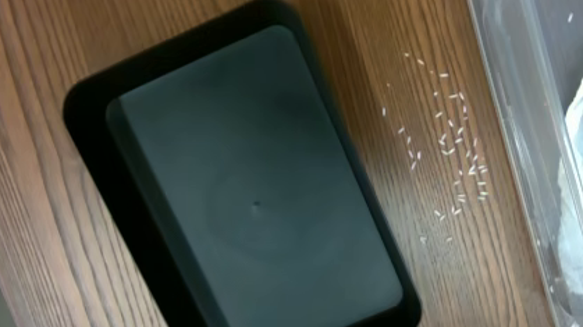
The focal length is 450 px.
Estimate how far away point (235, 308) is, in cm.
38.5
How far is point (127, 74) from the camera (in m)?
0.343
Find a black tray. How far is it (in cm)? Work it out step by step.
Position in the image: (214, 146)
Endpoints: (133, 258), (356, 156)
Size in the image = √((356 - 133)² + (258 - 156)²) = 245 px
True size ≈ 19.4 cm
Depth = focal length × true size / size in the image = 450 × 19.4 / 245 = 35.6 cm
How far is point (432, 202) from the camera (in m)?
0.371
